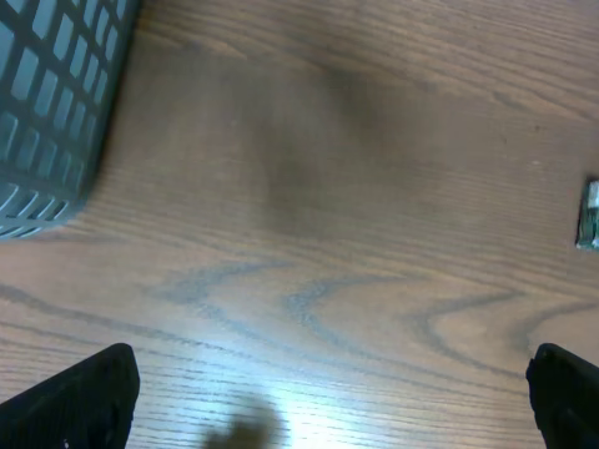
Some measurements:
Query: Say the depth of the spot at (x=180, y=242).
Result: roughly 35.7cm
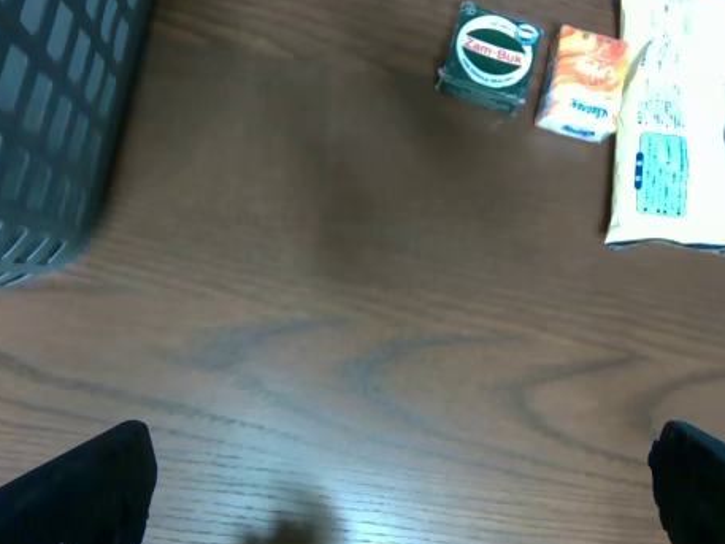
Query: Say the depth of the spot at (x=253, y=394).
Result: roughly 34.3cm
